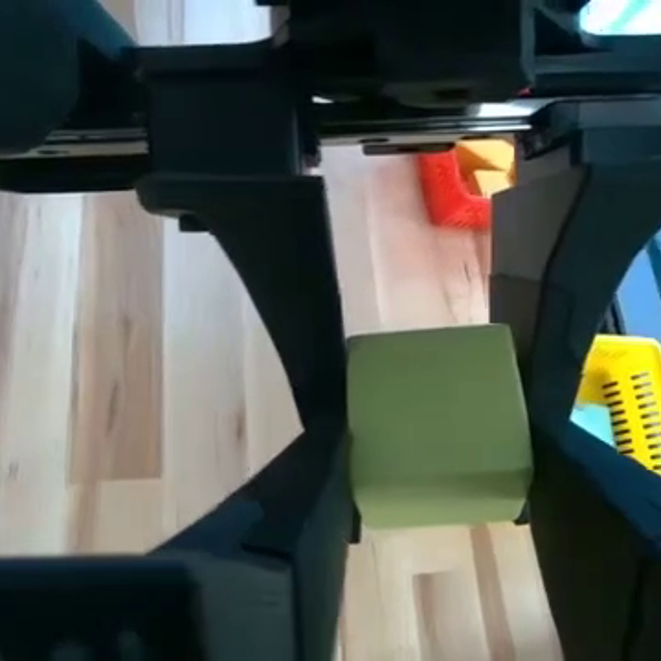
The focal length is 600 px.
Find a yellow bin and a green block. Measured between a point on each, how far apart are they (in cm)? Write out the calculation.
Yellow bin: pixel (627, 384), depth ~ 42.7 cm
Green block: pixel (434, 386), depth ~ 10.1 cm
Difference in the image plane ~ 17.1 cm
Depth difference = 42.7 - 10.1 = 32.6 cm
Straight-line distance = sqrt(difference in the image plane**2 + depth difference**2) = sqrt(17.1**2 + 32.6**2) = 36.8 cm
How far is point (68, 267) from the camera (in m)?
0.32
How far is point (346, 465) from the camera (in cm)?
9.0
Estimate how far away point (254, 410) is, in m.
0.34
